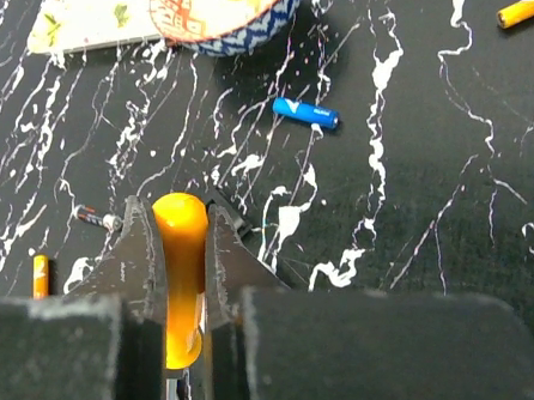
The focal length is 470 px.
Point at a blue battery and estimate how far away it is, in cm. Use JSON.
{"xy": [315, 115], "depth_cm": 28.5}
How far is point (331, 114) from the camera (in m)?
0.28
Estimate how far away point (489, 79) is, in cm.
25.2
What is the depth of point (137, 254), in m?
0.10
